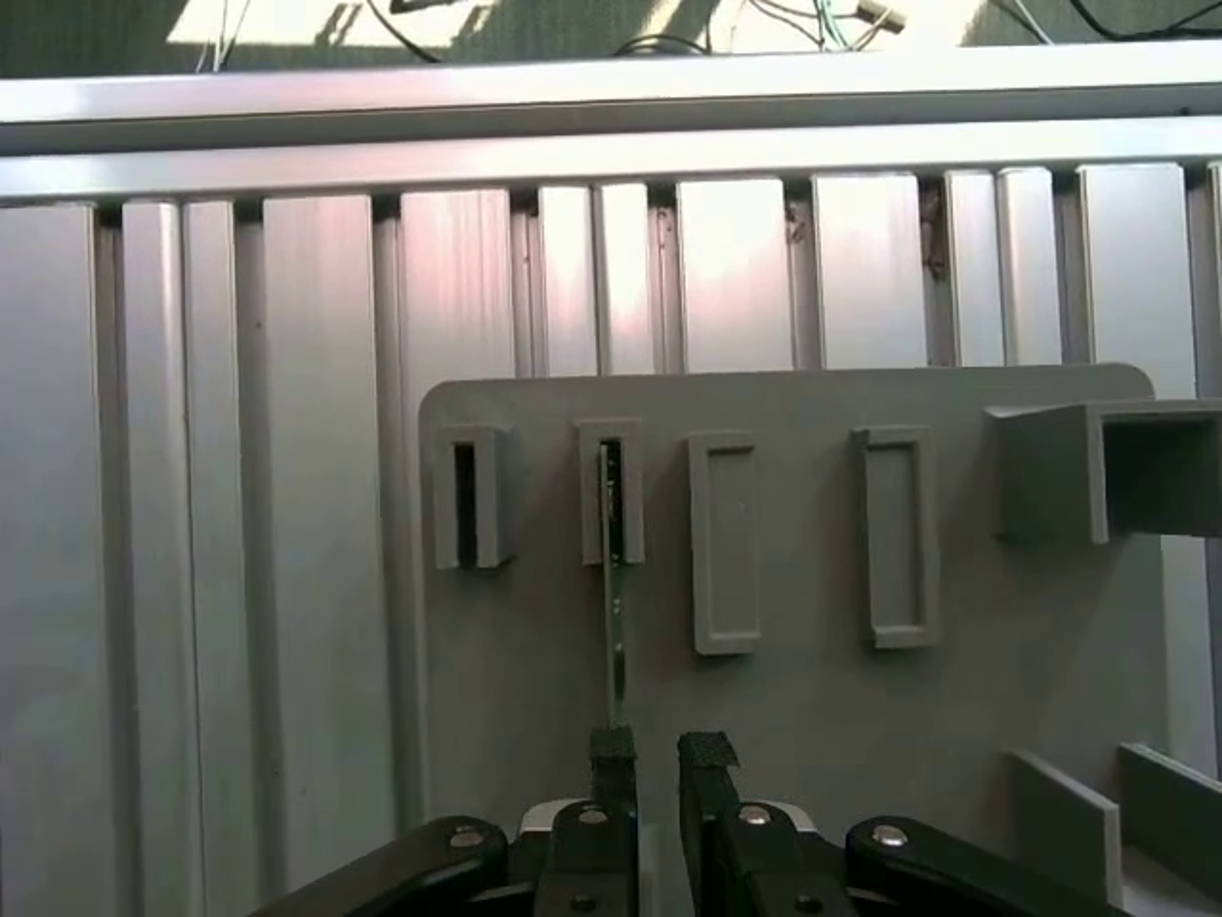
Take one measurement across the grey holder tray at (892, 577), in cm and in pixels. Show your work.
Physical size ≈ 20.6 cm
Edges: (426, 650), (1162, 631)
Apparent size = √((1162 - 426)² + (650 - 631)²) = 736 px
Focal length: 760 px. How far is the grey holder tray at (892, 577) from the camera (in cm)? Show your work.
Distance = focal length · physical size / apparent size = 760 · 20.6 / 736 = 21.3 cm
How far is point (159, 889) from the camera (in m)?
0.210
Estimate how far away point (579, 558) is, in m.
0.207
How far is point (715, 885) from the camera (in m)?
0.115
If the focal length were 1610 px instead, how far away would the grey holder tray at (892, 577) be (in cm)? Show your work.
Distance = focal length · physical size / apparent size = 1610 · 20.6 / 736 = 45.1 cm
